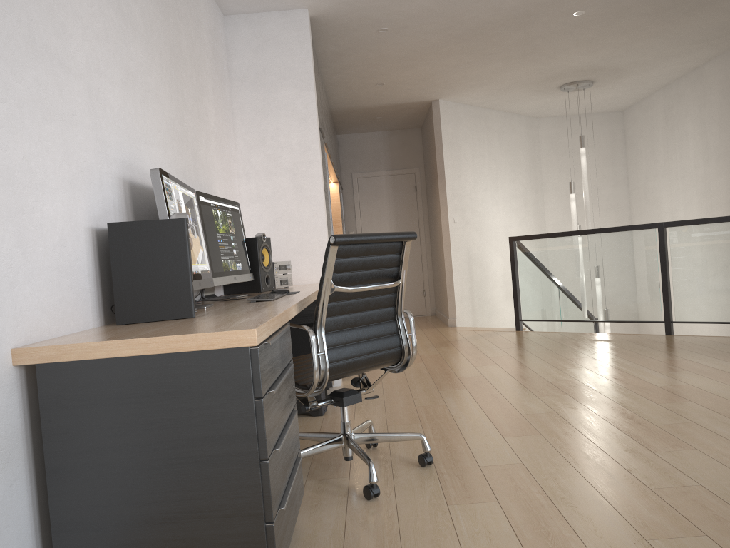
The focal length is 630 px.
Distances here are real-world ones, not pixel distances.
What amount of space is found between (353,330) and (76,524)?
124 cm

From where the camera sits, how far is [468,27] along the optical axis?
514 cm

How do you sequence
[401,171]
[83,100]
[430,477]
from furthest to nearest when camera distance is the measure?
[401,171] > [430,477] > [83,100]

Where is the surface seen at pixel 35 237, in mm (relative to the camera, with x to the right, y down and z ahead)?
(-877, -96, 1683)

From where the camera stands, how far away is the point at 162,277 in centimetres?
204

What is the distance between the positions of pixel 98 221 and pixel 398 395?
2.47m

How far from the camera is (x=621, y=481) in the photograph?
2326 millimetres

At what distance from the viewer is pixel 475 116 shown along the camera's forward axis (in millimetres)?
7975

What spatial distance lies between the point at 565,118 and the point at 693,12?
3.83 m

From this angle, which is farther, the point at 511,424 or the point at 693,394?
the point at 693,394

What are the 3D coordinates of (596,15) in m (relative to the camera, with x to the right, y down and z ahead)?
(1.87, -2.09, 5.10)

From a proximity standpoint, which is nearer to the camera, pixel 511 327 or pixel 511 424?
pixel 511 424

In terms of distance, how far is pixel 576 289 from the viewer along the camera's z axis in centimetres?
624

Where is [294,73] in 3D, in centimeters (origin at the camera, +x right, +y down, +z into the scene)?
(-51, -143, 450)

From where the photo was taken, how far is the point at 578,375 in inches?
167

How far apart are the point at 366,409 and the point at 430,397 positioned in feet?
1.45

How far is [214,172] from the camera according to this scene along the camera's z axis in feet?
12.5

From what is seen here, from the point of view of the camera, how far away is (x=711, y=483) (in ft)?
7.37

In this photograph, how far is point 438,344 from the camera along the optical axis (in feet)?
20.4

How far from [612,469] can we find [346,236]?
4.49 ft

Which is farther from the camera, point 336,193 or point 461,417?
point 336,193

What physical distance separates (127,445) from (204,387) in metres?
0.24

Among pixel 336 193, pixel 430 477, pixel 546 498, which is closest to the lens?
pixel 546 498
